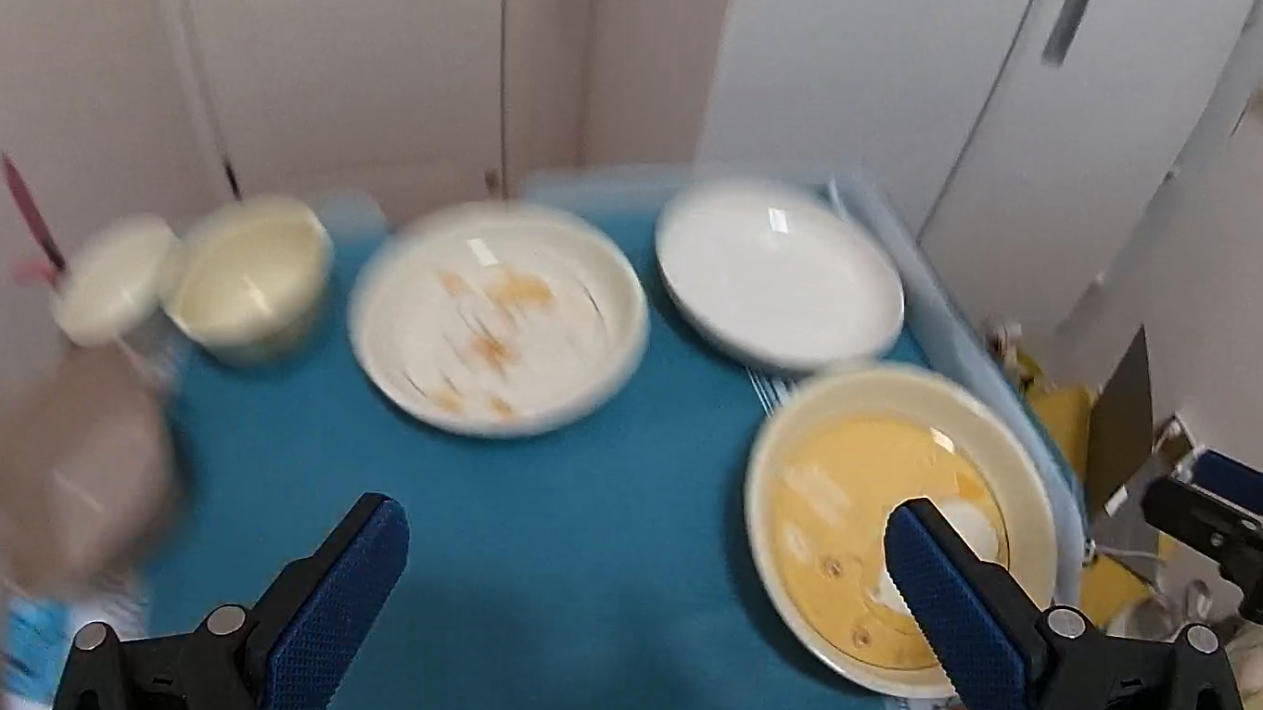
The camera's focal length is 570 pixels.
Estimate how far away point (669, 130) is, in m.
0.66
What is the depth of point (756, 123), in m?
0.55
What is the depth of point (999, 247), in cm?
76.8
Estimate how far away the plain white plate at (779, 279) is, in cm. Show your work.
Physical span ~ 19.5 cm
Edges: (667, 207), (886, 349)
Apparent span = sqrt((886 - 667)**2 + (349 - 207)**2) = 261 px
Depth = focal length * physical span / apparent span = 570 * 19.5 / 261 = 42.6 cm
